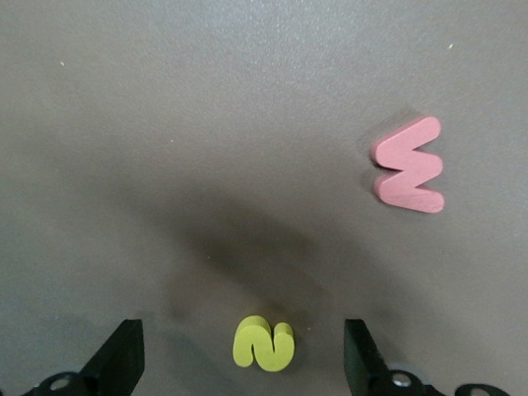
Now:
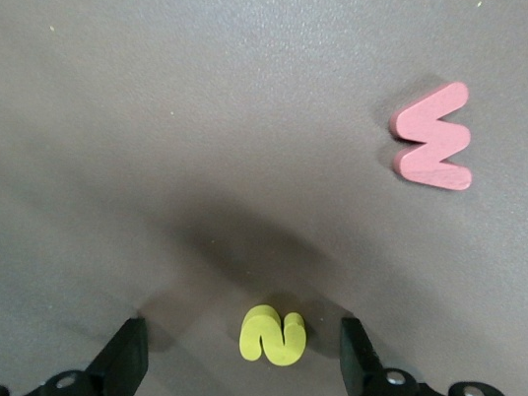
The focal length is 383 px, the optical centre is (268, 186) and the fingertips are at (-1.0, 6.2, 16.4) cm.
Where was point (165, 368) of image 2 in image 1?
[162, 371]
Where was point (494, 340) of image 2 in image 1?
[486, 344]
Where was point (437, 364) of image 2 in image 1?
[433, 368]
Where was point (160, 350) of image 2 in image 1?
[157, 354]
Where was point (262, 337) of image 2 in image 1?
[253, 346]
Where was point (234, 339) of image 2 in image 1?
[228, 346]
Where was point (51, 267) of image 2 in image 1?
[50, 266]
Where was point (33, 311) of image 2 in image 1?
[30, 310]
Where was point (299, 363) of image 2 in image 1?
[288, 370]
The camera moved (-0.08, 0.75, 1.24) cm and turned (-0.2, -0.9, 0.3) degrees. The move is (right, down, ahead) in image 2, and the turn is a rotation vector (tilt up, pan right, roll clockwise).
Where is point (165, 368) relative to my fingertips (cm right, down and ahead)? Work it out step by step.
Match in image 1: (162, 371)
Lens distortion: small
With the camera's turn undone = (162, 371) rotated by (0.2, 0.9, -0.3) degrees = (170, 369)
Parallax in x = 170 - 165 = 5 px, too small to triangulate
Depth by eye ≈ 15.5 cm
Right of the camera = (x - centre x) · depth / focal length = (165 - 268) · 15.5 / 383 = -4.2 cm
Down from the camera = (y - centre y) · depth / focal length = (368 - 186) · 15.5 / 383 = 7.4 cm
Offset = (right, down, depth) - fingertips = (-4.2, 7.4, 15.5) - (-1.0, 6.2, 16.4) = (-3.2, 1.2, -0.9) cm
Between the fingers? maybe
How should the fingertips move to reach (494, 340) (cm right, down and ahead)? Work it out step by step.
Match in image 1: (486, 344)
Lens distortion: small
With the camera's turn undone = (486, 344) rotated by (0.2, 0.9, -0.3) degrees = (495, 343)
Parallax in y = 343 - 340 = 3 px, too small to triangulate
Depth by eye ≈ 14.8 cm
Right of the camera = (x - centre x) · depth / focal length = (494 - 268) · 14.8 / 383 = 8.7 cm
Down from the camera = (y - centre y) · depth / focal length = (340 - 186) · 14.8 / 383 = 6.0 cm
Offset = (right, down, depth) - fingertips = (8.7, 6.0, 14.8) - (-1.0, 6.2, 16.4) = (9.7, -0.2, -1.6) cm
Between the fingers? no
